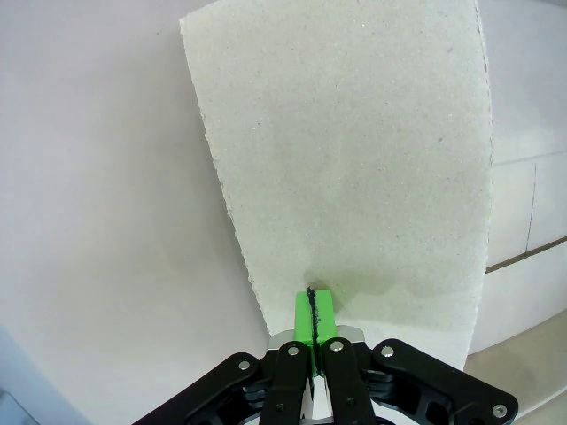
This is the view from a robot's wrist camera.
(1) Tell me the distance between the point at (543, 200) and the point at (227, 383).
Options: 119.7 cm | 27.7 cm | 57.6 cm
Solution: 27.7 cm
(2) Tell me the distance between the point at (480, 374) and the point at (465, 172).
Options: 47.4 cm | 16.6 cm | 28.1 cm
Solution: 28.1 cm
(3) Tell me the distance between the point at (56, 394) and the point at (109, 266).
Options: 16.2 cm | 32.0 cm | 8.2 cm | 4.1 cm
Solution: 32.0 cm
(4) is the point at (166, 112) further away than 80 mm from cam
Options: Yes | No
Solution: Yes
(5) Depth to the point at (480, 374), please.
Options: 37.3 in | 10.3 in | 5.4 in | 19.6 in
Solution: 10.3 in
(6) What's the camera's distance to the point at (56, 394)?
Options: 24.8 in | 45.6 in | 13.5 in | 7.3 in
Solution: 13.5 in
